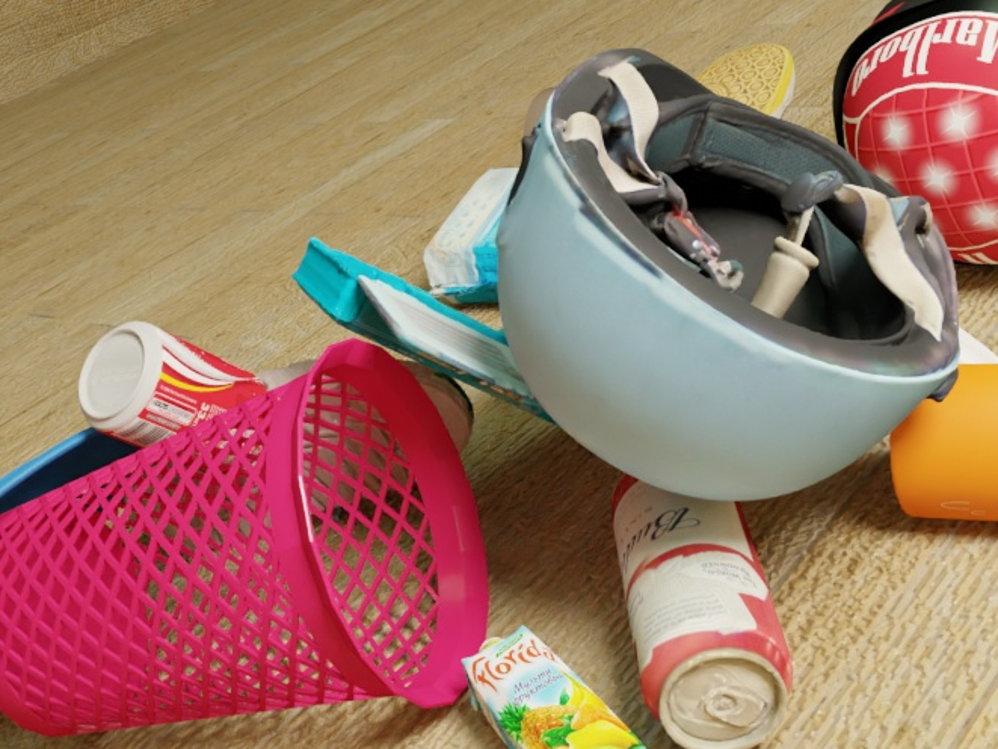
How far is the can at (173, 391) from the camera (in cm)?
77.9
